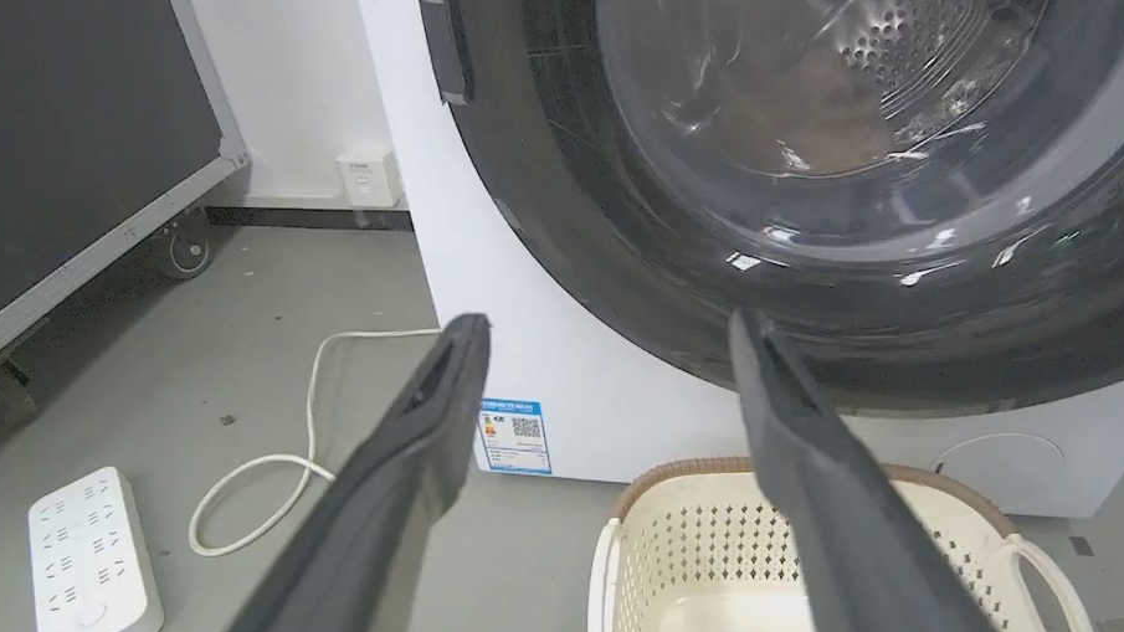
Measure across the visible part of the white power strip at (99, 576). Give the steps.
Real size ≈ 11.2 cm
Edge pixels: (34, 593), (149, 564)
Size in pixels = √((149 − 34)² + (593 − 564)²) = 119 px
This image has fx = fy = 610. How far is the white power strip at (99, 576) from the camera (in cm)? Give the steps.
Depth = focal length × real size ÷ size in pixels = 610 × 11.2 ÷ 119 = 57.4 cm
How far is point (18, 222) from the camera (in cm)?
72.3
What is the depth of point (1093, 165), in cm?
35.1
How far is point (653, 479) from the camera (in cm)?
48.3
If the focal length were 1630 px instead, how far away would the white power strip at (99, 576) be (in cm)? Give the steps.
Depth = focal length × real size ÷ size in pixels = 1630 × 11.2 ÷ 119 = 153.4 cm
